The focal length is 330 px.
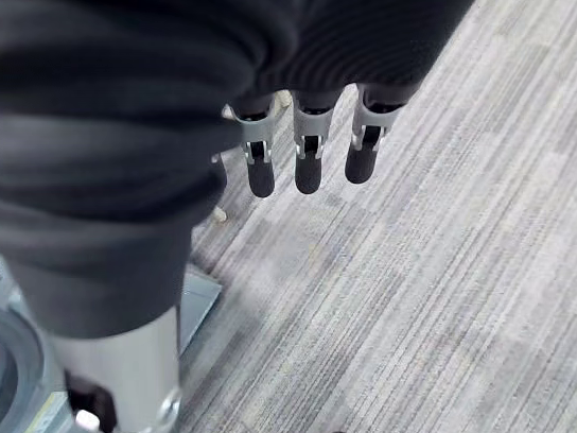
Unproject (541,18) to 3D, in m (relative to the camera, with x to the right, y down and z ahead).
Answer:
(0.486, -0.380, 0.717)

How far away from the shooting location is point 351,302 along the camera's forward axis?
595 millimetres

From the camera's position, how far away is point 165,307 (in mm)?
64

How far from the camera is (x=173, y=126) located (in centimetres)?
5.4

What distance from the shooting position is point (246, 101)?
12.3cm

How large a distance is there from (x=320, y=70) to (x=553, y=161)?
674 millimetres

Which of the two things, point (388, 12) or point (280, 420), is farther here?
point (280, 420)

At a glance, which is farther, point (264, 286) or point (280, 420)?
point (264, 286)

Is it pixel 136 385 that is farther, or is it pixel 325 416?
pixel 325 416

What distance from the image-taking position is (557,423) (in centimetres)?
46.3

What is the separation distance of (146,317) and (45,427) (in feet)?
1.779

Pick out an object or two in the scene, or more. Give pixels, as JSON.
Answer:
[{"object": "floor", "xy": [443, 291]}]

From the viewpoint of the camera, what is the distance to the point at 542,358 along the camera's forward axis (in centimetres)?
49.8

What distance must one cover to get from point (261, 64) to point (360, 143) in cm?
9.7

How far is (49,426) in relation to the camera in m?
0.418

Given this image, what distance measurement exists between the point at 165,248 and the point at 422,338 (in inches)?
22.52

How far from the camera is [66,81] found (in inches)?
1.71

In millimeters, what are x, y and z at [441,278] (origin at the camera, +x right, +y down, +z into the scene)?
(252, 104, 573)
